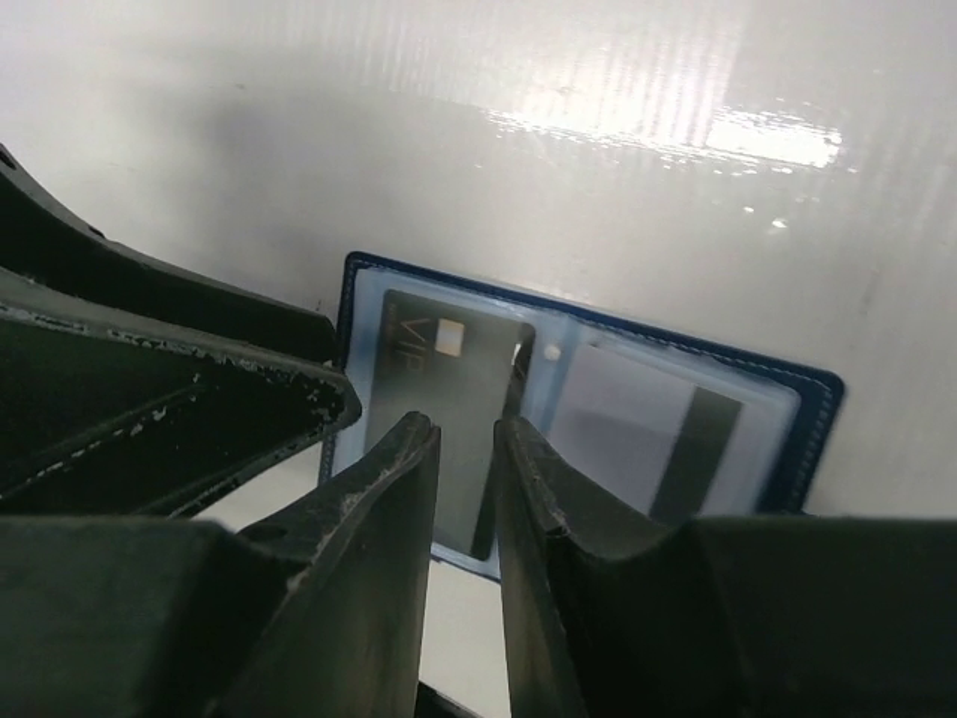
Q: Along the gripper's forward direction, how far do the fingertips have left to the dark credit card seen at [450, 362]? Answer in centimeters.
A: Approximately 3.9 centimeters.
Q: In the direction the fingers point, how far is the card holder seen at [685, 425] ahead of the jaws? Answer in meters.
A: 0.005 meters from the fingertips.
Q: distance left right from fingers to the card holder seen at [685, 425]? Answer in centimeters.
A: Around 5.9 centimeters right.
